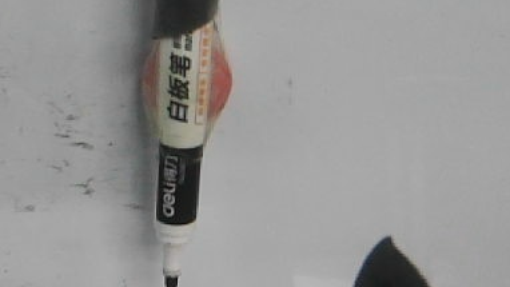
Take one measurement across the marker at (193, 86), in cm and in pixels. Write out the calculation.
Actual size ≈ 2.8 cm
Edges: (143, 86), (230, 86)
Apparent size = 230 - 143 = 87 px
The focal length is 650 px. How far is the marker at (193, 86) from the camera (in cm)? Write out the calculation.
Depth = focal length * actual size / apparent size = 650 * 2.8 / 87 = 20.9 cm
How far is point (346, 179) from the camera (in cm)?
24.1
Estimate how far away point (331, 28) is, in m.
0.22
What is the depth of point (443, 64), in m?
0.22
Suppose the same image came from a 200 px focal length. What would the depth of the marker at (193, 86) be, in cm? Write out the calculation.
Depth = focal length * actual size / apparent size = 200 * 2.8 / 87 = 6.4 cm
